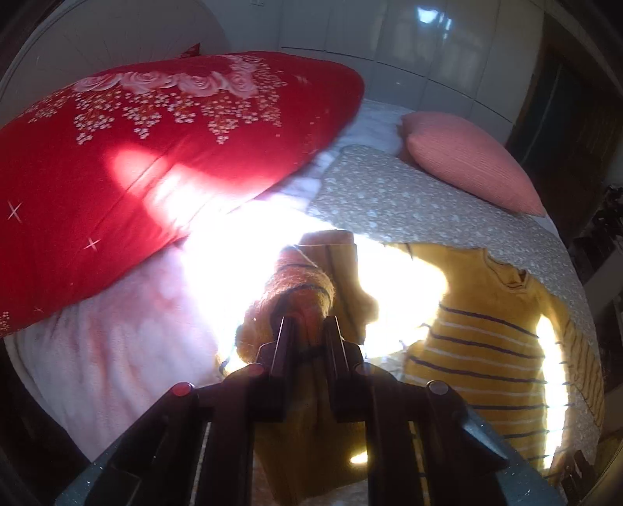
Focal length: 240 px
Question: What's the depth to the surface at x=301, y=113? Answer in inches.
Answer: 12.0 in

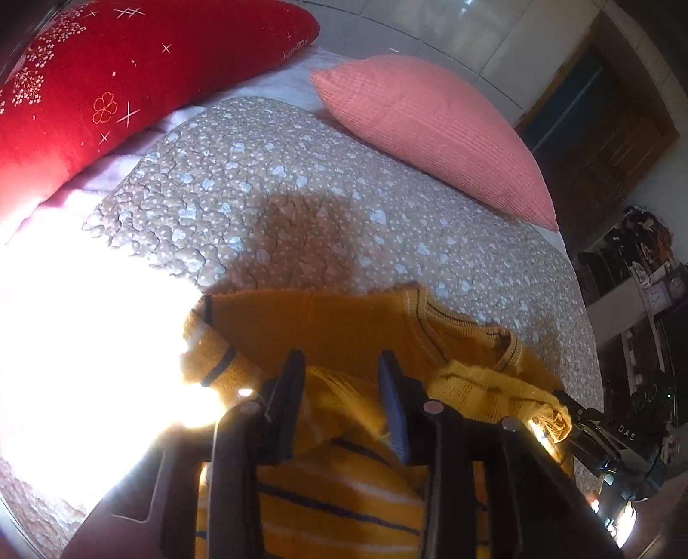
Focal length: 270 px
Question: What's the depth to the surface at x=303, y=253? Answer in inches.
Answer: 8.5 in

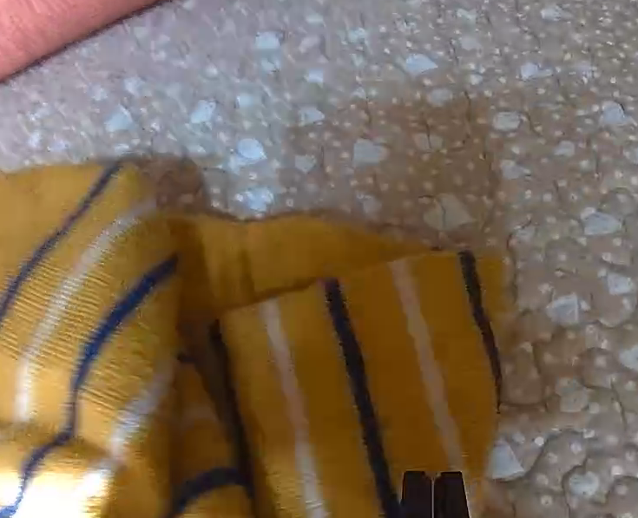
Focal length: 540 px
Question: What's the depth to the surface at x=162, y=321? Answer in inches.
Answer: 6.0 in

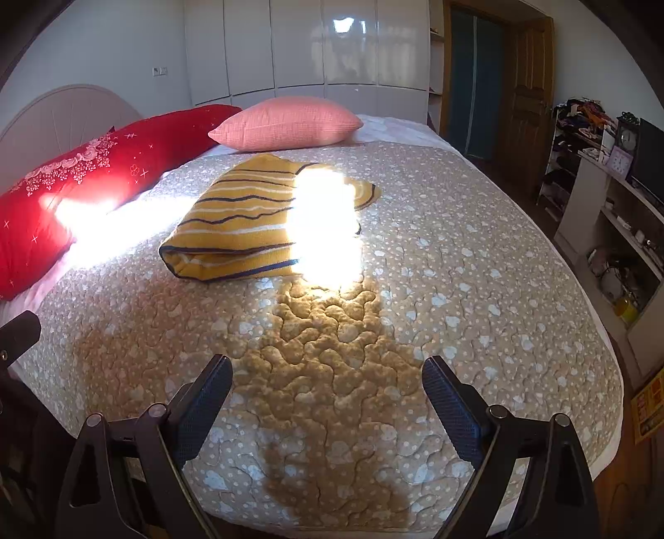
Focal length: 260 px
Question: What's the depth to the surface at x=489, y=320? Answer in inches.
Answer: 7.9 in

